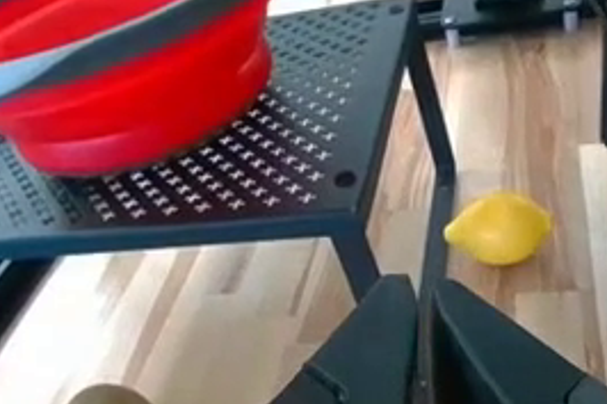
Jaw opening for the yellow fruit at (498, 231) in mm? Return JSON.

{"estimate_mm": 49}

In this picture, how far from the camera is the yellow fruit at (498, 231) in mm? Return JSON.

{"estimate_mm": 471}

